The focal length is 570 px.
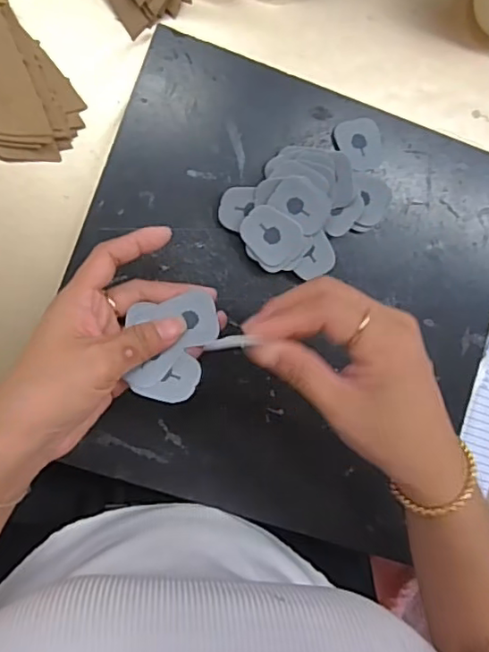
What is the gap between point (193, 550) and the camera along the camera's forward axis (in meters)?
0.36

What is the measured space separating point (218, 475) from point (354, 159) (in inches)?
9.44

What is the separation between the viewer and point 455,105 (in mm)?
436

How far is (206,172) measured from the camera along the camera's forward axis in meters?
0.38

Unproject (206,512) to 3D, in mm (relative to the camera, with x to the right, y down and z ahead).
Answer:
(-26, 120, 401)

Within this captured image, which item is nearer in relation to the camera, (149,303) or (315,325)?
(315,325)

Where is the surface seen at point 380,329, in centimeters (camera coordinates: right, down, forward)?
(6.5, -0.1, 27.7)

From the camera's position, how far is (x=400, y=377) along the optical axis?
0.28m

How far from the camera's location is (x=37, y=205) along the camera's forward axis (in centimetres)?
39.2

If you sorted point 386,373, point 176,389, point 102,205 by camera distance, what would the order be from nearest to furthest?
point 386,373, point 176,389, point 102,205

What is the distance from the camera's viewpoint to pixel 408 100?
1.403 ft

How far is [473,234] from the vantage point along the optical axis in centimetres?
42.0

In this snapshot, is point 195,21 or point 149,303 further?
point 195,21

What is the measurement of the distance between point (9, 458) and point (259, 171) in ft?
0.78

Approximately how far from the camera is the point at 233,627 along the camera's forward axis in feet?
0.83

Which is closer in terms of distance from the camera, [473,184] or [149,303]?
[149,303]

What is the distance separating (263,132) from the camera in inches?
15.27

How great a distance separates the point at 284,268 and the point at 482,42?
25.6cm

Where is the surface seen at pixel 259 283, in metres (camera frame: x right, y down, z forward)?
(0.010, -0.033, 0.398)

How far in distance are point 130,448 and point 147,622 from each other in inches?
6.19

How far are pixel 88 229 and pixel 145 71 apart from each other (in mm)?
116

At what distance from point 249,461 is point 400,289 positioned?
0.16 m

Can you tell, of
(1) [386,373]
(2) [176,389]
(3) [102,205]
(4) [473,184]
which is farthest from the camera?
(4) [473,184]
